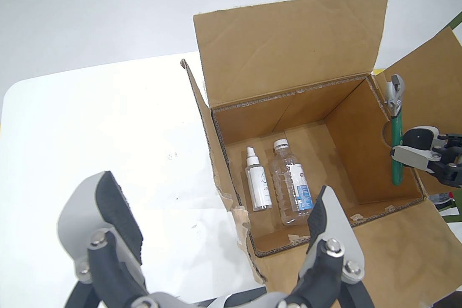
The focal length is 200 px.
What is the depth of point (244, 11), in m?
0.248
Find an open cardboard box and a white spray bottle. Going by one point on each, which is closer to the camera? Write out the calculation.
Open cardboard box: at (291, 33), depth: about 27.8 cm
White spray bottle: at (257, 185), depth: about 41.5 cm
Comparison: 27.8 < 41.5
Answer: open cardboard box
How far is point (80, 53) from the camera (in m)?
1.205
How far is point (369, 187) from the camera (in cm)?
41.2
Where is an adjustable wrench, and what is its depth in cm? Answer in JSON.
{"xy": [395, 122], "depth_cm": 31.0}
